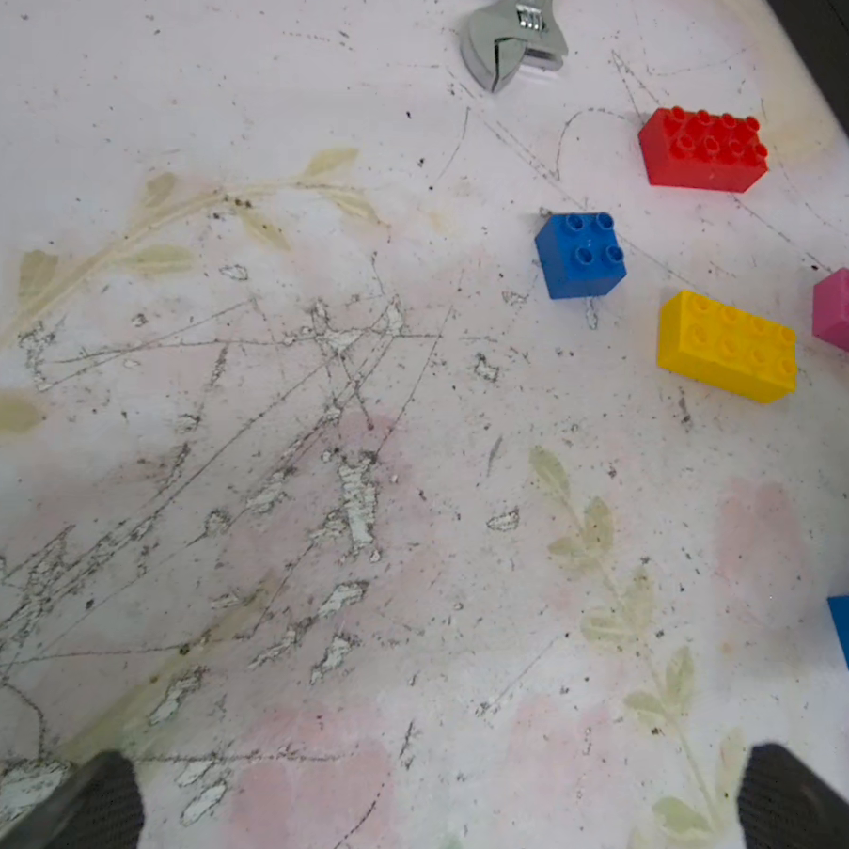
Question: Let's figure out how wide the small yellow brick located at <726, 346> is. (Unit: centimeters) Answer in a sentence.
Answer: The small yellow brick located at <726, 346> is roughly 3.6 centimeters across.

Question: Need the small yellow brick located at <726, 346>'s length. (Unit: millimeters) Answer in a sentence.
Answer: Judging from the image, the small yellow brick located at <726, 346> is about 67 millimeters long.

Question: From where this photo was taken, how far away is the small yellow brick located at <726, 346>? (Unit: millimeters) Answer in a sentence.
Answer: In this image, the depth of the small yellow brick located at <726, 346> is roughly 295 millimeters.

